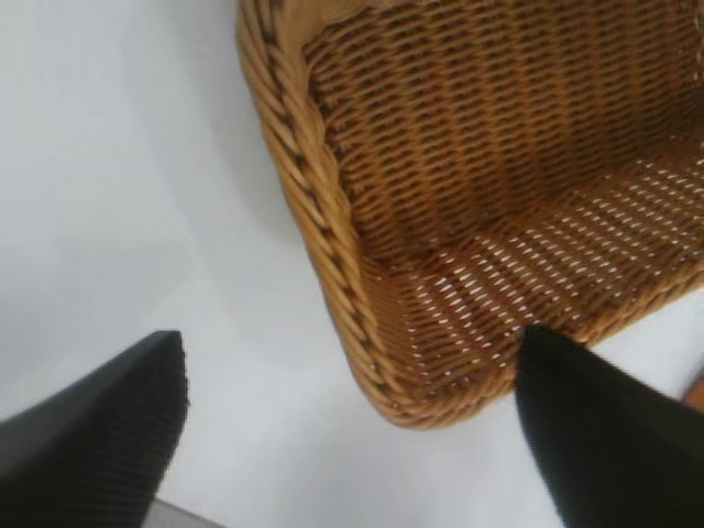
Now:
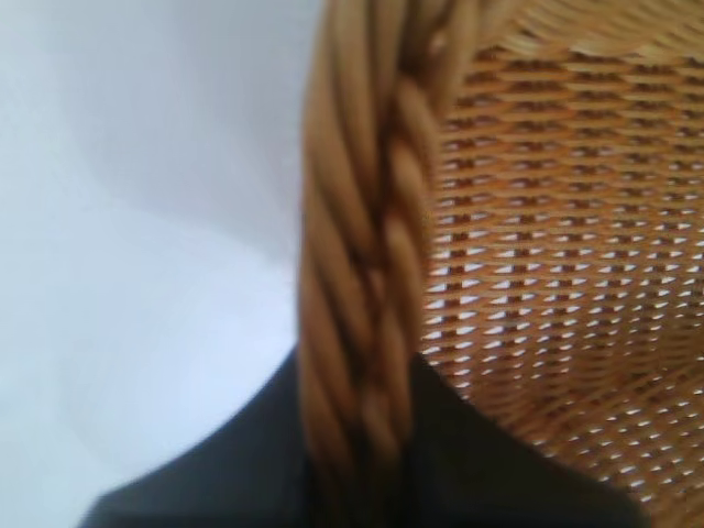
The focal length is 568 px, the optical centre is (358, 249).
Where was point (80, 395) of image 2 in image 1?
[202, 191]
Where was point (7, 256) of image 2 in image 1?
[145, 60]
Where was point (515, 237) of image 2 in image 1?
out of view
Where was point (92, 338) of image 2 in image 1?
[210, 138]
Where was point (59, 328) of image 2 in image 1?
[185, 127]
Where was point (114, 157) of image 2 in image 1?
out of view
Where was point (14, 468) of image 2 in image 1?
[154, 255]
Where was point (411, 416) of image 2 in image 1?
on the gripper
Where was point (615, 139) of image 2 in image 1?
out of view
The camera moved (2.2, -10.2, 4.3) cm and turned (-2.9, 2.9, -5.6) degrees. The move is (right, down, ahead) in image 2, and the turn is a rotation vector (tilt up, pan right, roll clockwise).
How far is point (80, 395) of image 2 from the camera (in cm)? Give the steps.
Match in image 1: (202, 191)
Lens distortion: small
With the camera's turn undone = (202, 191) rotated by (2.9, -2.9, 5.6) degrees = (177, 144)
Shift in y = 144 - 395 = -251 px
Pixels from centre = 144 - 249 = -105 px
Depth = (focal length × move down - pixels from centre × move ahead) / shift = (568 × (-10.2) - (-105) × 4.3) / (-251) = (-5793.6 - (-451.5)) / (-251) = -5342.1 / (-251) = 21.3 cm
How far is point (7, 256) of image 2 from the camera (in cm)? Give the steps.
Match in image 1: (145, 60)
Lens distortion: small
With the camera's turn undone = (145, 60) rotated by (2.9, -2.9, 5.6) degrees = (129, 1)
Shift in y = 1 - 256 = -255 px
Pixels from centre = 1 - 249 = -248 px
Depth = (focal length × move down - pixels from centre × move ahead) / shift = (568 × (-10.2) - (-248) × 4.3) / (-255) = (-5793.6 - (-1066.4)) / (-255) = -4727.2 / (-255) = 18.5 cm
